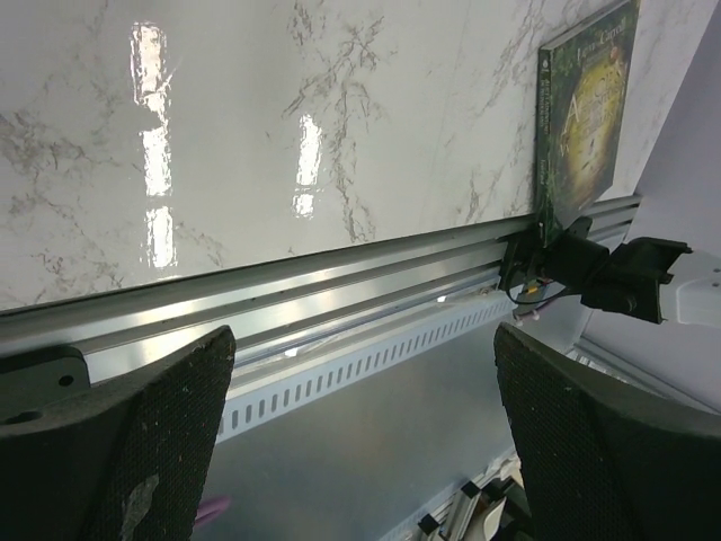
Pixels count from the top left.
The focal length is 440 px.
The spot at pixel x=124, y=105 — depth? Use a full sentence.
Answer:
The spot at pixel x=124, y=105 is at a depth of 193 mm.
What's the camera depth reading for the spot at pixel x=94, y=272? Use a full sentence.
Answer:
Along the camera's viewing axis, the spot at pixel x=94, y=272 is 217 mm out.
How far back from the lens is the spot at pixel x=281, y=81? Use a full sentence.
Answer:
From the lens, the spot at pixel x=281, y=81 is about 236 mm away.
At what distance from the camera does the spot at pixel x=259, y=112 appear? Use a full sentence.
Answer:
The image puts the spot at pixel x=259, y=112 at a depth of 236 mm.
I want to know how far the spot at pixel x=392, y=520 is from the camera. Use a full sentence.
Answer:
The camera depth at the spot at pixel x=392, y=520 is 624 mm.
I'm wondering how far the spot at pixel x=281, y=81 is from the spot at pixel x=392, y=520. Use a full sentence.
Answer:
From the spot at pixel x=392, y=520 to the spot at pixel x=281, y=81 it is 605 mm.
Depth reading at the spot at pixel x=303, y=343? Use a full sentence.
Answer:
From the lens, the spot at pixel x=303, y=343 is about 337 mm away.
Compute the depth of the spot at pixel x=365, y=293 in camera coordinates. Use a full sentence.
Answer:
The distance between the lens and the spot at pixel x=365, y=293 is 362 mm.
